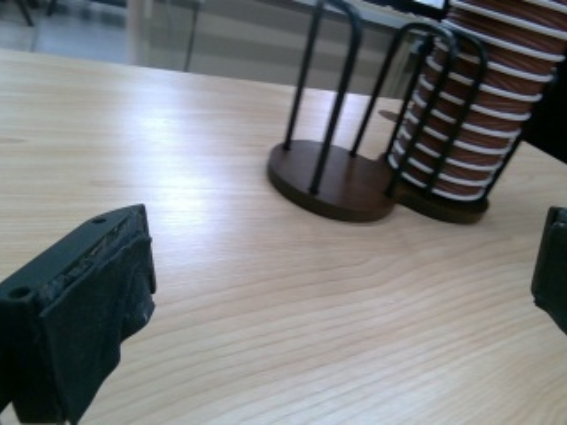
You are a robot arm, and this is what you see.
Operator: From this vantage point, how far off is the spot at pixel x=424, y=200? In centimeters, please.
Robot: It's about 30.3 cm away.
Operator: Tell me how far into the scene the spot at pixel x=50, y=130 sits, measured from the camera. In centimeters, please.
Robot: Somewhere near 27.9 cm.
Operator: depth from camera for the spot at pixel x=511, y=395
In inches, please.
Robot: Looks like 6.9 in.
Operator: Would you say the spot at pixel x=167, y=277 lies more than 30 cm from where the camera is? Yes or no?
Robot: no
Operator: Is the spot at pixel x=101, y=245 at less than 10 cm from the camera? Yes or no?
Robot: yes
